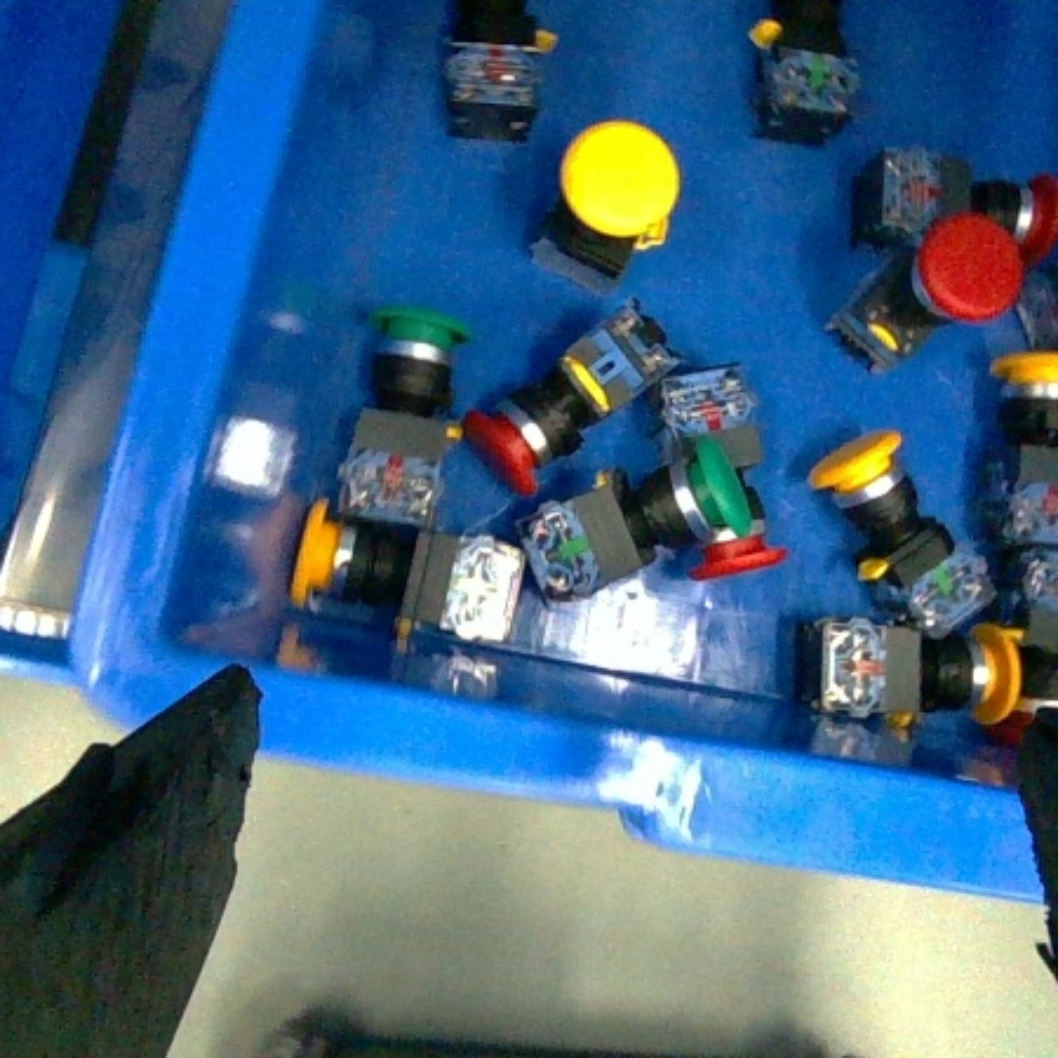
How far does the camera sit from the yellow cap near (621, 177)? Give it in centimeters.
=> approximately 31.0 cm
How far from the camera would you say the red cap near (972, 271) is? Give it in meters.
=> approximately 0.317 m
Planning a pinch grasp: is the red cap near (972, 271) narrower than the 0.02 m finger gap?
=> no
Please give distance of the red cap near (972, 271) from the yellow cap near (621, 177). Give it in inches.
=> approximately 4.9 in
